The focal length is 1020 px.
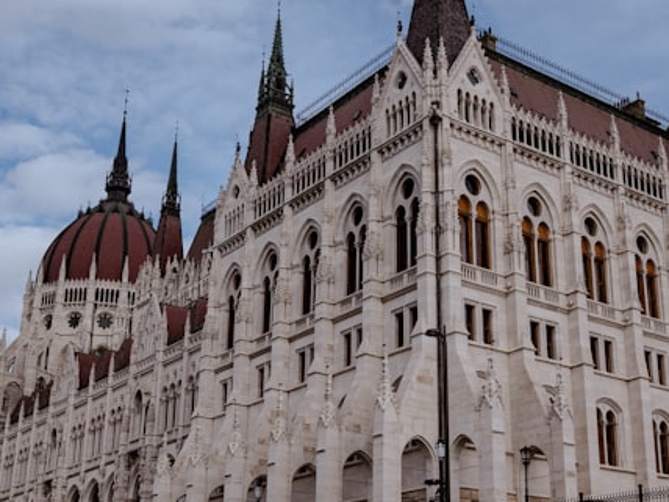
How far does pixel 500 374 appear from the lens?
3691 centimetres

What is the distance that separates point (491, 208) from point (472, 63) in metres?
6.23

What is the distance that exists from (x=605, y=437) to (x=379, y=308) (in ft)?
32.8

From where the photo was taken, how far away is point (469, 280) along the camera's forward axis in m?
37.7

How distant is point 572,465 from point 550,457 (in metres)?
0.81

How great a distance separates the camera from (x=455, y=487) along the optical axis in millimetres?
33689

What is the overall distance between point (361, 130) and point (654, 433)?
17413mm

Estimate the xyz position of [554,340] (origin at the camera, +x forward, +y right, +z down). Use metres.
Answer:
(39.49, 8.60, 3.49)

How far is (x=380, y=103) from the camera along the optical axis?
140 feet

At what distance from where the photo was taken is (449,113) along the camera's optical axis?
39758 millimetres

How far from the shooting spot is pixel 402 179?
133ft

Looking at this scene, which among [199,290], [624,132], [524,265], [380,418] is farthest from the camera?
[199,290]

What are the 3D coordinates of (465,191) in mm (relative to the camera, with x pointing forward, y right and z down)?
(39602, 5082, -2289)

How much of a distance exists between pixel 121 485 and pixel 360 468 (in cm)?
2566

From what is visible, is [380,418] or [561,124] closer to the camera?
[380,418]

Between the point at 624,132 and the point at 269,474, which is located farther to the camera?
the point at 624,132

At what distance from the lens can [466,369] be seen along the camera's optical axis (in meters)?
34.8

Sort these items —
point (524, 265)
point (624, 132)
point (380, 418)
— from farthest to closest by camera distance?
point (624, 132) → point (524, 265) → point (380, 418)

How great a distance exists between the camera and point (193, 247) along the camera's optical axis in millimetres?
74280

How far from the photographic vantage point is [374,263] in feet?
130

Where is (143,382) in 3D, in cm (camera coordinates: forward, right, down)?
(6084, -1126, 779)

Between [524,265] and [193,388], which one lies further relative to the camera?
[193,388]

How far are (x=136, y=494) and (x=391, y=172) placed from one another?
27.6 m
